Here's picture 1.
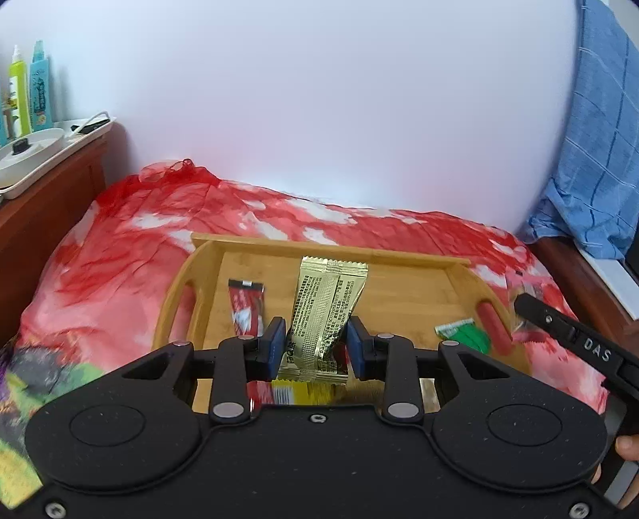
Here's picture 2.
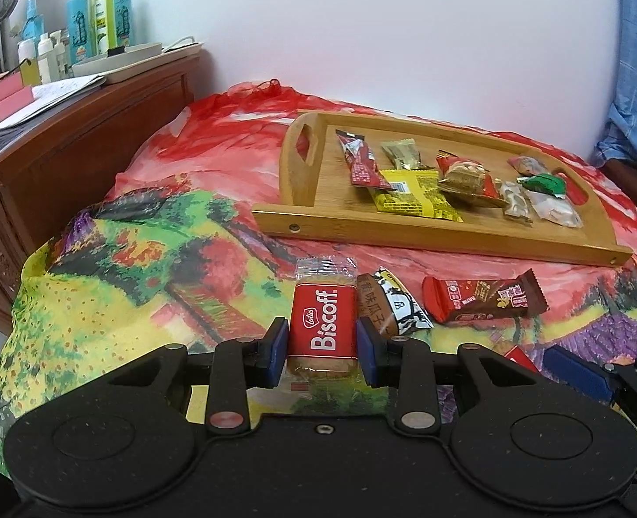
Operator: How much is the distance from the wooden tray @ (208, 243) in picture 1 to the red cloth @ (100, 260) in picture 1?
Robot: 16.8 centimeters.
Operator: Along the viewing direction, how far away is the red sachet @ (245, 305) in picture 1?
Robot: 27.6 centimeters.
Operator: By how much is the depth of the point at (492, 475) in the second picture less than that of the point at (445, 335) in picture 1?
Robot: 25.0 centimeters.
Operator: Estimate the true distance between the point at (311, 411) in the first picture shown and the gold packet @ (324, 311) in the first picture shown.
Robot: 7.3 centimeters.
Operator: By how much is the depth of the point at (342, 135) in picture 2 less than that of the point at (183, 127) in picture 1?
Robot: 13.1 centimeters.
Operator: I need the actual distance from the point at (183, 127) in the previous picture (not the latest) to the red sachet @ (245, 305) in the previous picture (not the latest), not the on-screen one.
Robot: 40.7 centimeters.
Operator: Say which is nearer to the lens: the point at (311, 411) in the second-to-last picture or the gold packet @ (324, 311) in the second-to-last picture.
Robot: The point at (311, 411) in the second-to-last picture.
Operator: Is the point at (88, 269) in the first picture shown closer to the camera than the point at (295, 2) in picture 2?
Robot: Yes.
